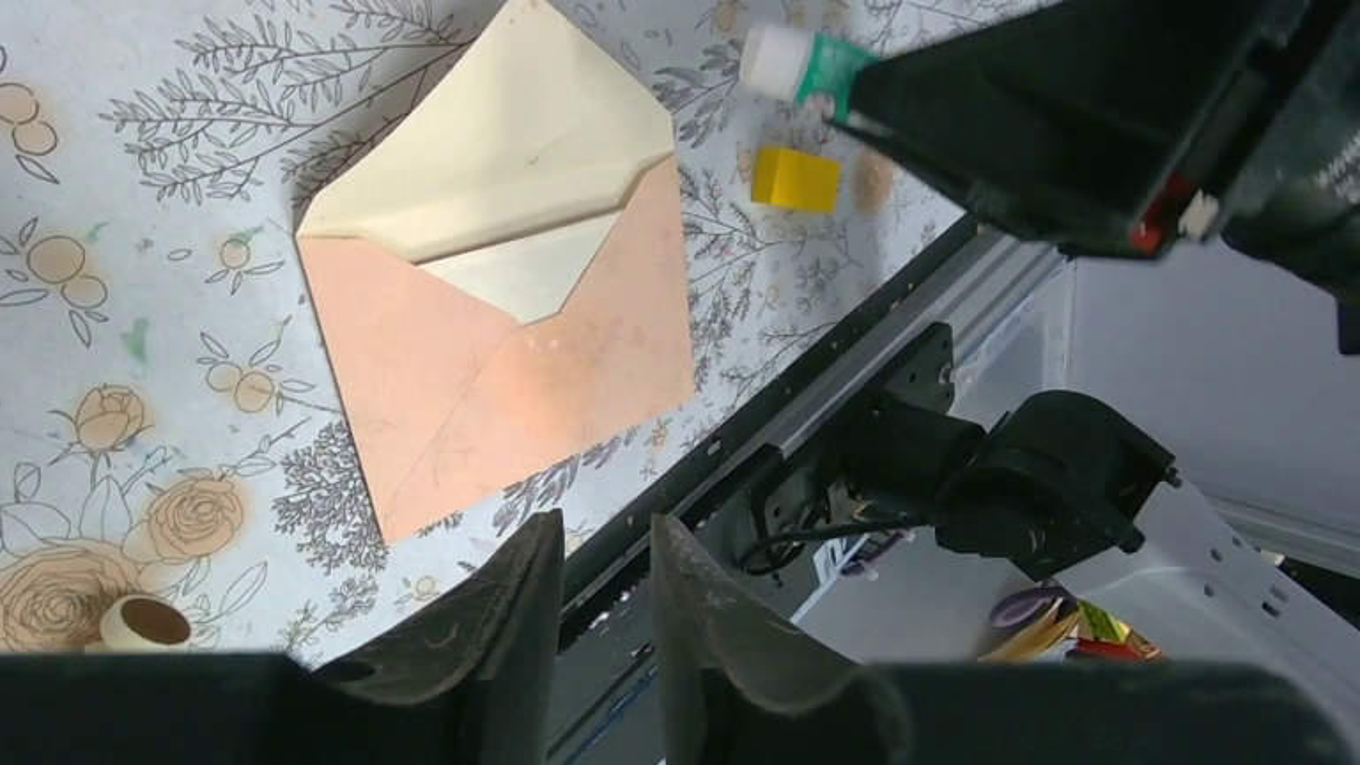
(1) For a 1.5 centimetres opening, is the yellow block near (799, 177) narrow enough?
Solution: No.
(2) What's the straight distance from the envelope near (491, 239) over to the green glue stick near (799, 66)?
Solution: roughly 12.1 centimetres
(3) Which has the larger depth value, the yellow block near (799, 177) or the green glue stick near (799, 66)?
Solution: The yellow block is more distant.
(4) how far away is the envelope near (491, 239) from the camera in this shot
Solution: Estimated at 27.5 centimetres.
